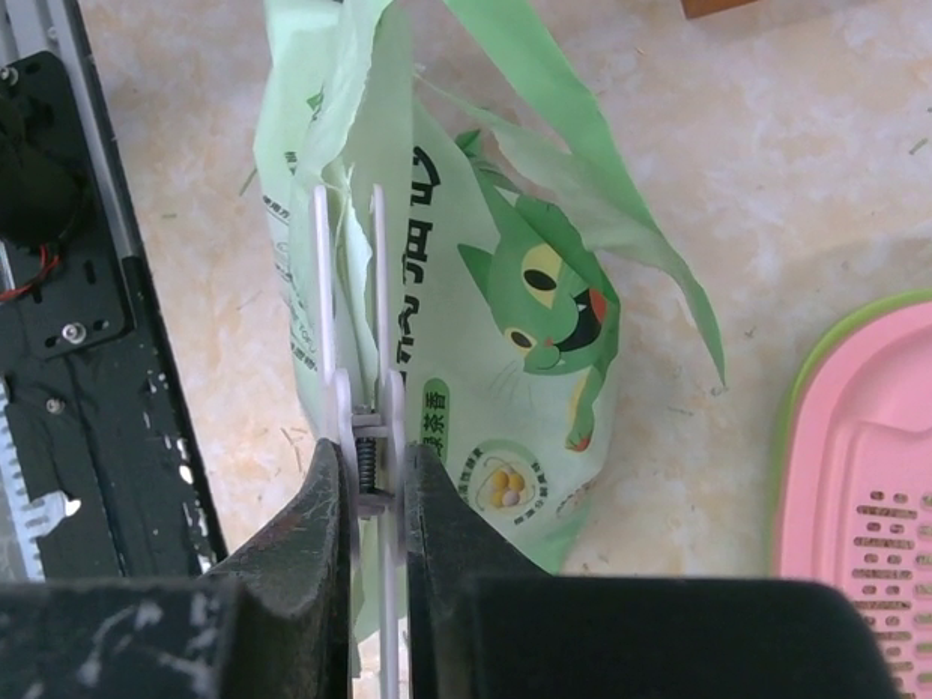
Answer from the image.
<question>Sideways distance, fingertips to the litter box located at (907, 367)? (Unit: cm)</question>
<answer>It's 20.7cm right.</answer>
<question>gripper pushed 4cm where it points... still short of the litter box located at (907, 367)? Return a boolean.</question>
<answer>true</answer>
